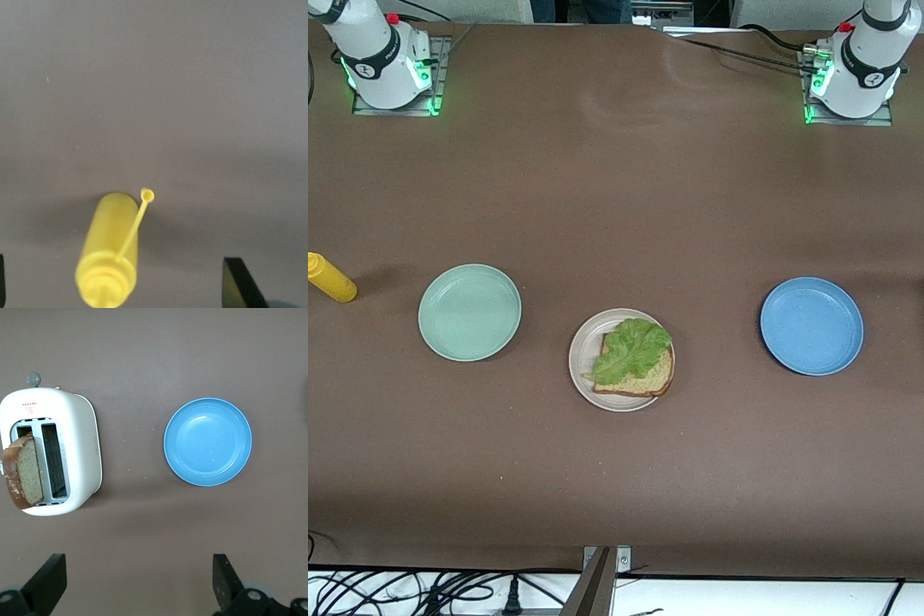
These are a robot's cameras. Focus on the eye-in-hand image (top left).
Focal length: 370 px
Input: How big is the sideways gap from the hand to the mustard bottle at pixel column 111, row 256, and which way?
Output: Just about 1.1 cm left.
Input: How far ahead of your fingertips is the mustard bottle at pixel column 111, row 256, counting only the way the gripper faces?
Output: It's 12.2 cm.
